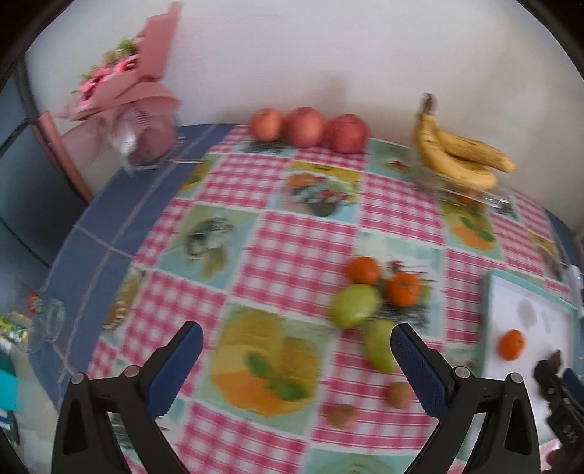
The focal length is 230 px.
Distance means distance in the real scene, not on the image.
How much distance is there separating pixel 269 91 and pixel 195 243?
0.356 metres

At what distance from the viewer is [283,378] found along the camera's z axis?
0.605 feet

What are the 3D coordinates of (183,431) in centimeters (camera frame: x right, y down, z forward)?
(-11.4, 19.5, 14.6)

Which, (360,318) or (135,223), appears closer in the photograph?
(360,318)

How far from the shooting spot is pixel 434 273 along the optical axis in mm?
236

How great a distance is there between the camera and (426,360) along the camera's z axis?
69mm

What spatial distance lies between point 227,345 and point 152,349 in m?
0.098

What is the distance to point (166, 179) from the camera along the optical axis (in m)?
0.379

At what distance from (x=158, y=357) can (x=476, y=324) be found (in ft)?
1.016

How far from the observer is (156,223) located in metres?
0.313

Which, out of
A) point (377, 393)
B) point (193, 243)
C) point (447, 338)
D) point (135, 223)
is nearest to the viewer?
point (377, 393)

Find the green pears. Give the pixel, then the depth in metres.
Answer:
(356,305), 0.191 metres

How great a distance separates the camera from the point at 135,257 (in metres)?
0.278

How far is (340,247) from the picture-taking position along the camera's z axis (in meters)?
0.266

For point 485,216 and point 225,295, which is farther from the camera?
point 485,216

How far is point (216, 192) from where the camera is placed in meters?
0.335

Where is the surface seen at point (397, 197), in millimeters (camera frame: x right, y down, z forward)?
(157, -61, 309)

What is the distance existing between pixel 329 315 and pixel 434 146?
0.905ft
